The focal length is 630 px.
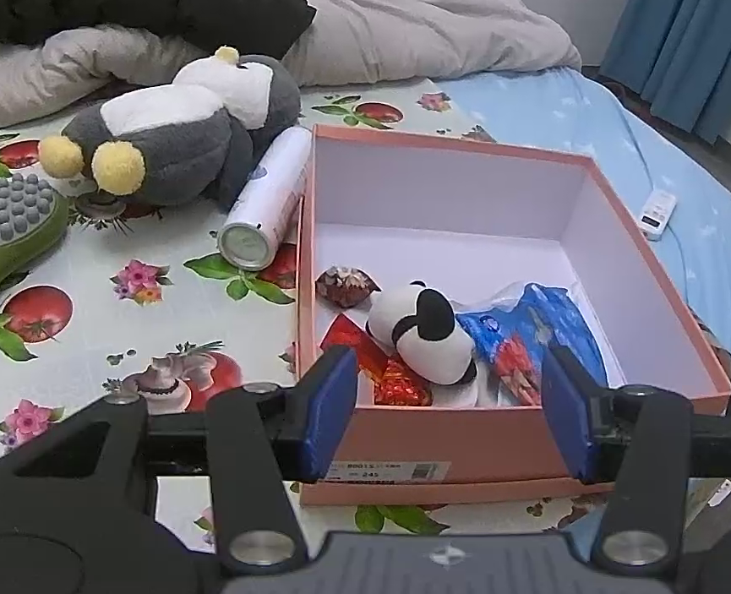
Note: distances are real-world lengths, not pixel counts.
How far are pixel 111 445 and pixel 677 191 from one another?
0.958m

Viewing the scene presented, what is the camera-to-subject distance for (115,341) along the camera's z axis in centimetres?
52.2

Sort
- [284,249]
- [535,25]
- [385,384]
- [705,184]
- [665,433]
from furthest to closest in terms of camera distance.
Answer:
[535,25], [705,184], [284,249], [385,384], [665,433]

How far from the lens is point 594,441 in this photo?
0.325 feet

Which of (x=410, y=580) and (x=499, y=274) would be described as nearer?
(x=410, y=580)

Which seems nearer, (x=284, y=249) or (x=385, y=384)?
(x=385, y=384)

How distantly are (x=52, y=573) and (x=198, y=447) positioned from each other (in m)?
0.042

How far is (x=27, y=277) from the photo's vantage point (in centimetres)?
54.8

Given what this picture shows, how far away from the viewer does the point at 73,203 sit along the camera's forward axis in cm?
63.7

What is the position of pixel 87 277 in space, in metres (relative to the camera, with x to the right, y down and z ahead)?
(-0.266, -0.012, 0.565)

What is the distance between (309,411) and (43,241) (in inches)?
21.56

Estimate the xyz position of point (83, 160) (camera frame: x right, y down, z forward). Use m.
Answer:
(-0.292, -0.129, 0.591)

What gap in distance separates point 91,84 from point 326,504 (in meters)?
0.611

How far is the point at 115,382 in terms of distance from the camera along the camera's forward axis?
493 mm

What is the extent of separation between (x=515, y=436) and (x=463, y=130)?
0.592 m

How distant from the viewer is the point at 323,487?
0.426 m

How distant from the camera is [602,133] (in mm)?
969

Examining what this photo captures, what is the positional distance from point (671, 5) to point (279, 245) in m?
2.355

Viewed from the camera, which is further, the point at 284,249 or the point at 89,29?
the point at 89,29

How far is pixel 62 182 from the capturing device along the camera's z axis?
645 millimetres

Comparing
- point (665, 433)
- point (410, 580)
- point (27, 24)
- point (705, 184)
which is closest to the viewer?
point (410, 580)

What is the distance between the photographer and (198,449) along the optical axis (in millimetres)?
98

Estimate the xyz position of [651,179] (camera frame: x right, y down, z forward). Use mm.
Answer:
(434, -174, 884)
